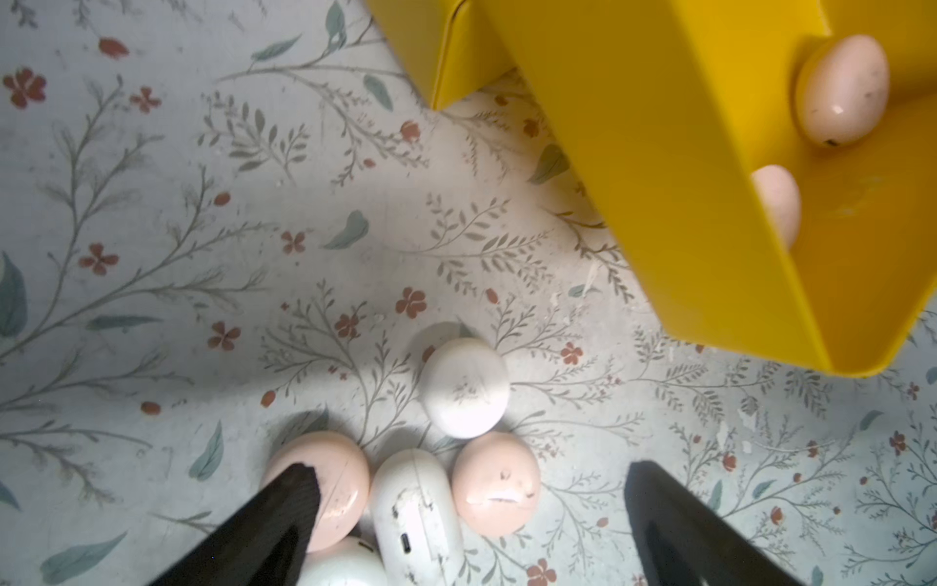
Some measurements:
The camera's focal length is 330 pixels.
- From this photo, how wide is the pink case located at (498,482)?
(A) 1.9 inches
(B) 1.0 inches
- A
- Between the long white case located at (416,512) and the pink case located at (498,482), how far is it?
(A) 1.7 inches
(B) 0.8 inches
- A
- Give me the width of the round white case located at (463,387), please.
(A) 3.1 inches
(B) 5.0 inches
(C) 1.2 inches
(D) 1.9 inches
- D
